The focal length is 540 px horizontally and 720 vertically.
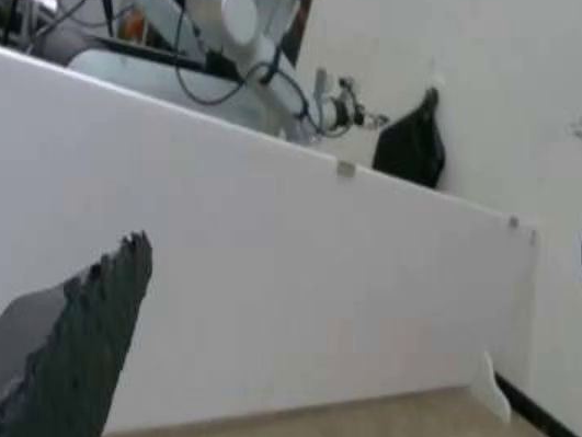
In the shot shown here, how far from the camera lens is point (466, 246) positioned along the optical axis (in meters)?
1.307

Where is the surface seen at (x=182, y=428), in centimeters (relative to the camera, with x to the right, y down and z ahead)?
(-18.7, 27.6, 93.1)

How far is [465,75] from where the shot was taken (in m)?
1.803

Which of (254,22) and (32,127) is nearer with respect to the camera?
(32,127)

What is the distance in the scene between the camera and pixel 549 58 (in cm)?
159.7

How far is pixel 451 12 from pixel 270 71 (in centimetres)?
97.9

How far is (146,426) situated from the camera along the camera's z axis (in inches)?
34.39

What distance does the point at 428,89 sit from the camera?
6.171ft

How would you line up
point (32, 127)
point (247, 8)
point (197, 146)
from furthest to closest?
1. point (247, 8)
2. point (197, 146)
3. point (32, 127)

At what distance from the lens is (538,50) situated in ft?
5.333

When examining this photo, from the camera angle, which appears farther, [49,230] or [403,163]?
[403,163]

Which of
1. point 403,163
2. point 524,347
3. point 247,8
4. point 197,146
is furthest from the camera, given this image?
point 403,163

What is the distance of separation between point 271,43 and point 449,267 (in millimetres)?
582

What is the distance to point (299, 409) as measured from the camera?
1129mm

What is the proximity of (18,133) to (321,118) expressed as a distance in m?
0.816

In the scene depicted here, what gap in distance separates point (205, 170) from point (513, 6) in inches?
51.43

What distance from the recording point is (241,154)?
0.846 meters

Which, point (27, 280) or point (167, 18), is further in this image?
point (167, 18)

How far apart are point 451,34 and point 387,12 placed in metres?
0.314

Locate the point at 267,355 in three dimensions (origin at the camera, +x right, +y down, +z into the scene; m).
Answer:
(-0.040, 0.192, 0.994)

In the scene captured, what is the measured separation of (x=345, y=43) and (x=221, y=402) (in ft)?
5.071

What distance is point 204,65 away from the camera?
1431mm

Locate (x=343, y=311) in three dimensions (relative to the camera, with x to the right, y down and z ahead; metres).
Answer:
(0.111, 0.145, 1.091)
